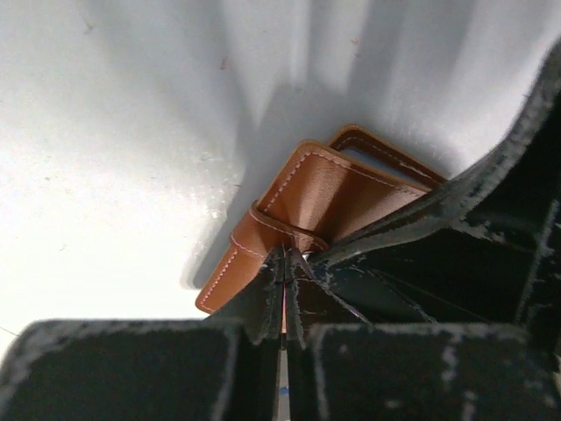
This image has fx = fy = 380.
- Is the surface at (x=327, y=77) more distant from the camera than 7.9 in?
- no
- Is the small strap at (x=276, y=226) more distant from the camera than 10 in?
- no
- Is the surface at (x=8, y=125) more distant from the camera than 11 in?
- no
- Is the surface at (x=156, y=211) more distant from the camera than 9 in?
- no
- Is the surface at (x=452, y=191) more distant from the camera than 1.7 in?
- yes
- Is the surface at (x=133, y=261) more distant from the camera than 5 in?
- yes
